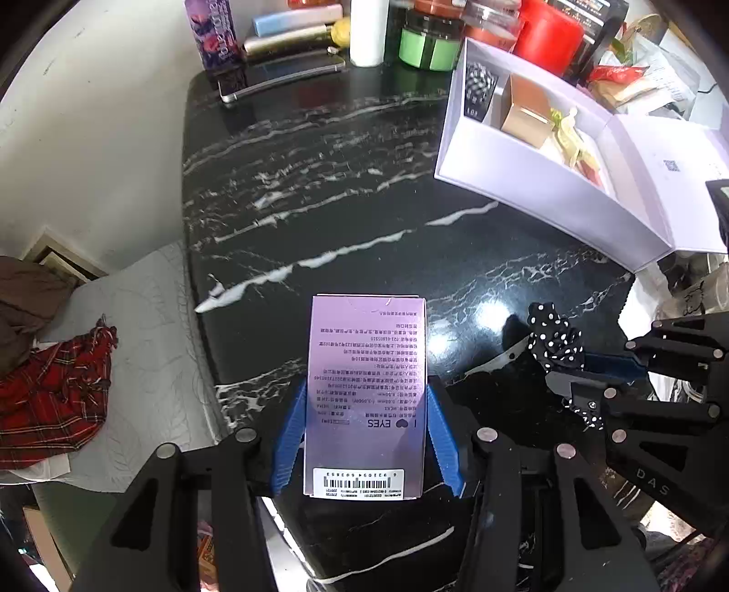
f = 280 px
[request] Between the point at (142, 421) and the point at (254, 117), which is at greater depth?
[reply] the point at (142, 421)
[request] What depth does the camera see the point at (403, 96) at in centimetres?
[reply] 21.6 centimeters
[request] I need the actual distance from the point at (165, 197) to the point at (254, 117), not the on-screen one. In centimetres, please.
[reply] 39.1 centimeters
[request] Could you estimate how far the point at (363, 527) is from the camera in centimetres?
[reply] 11.9 centimeters
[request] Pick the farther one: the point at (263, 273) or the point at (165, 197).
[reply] the point at (165, 197)
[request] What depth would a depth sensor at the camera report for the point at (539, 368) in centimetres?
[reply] 14.7 centimeters
